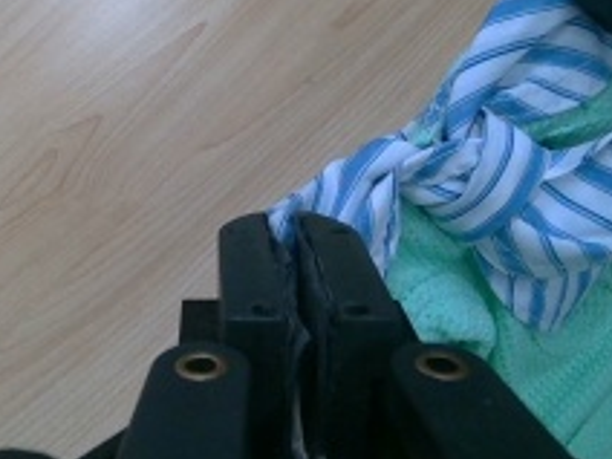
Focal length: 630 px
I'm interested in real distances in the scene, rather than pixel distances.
[INFO] straight-line distance the point at 96,79 to the point at 541,85: 0.216m
[INFO] straight-line distance the point at 41,154 to the point at 203,272: 0.093m
[INFO] straight-line distance the point at 541,232 to the point at 434,411: 0.065m
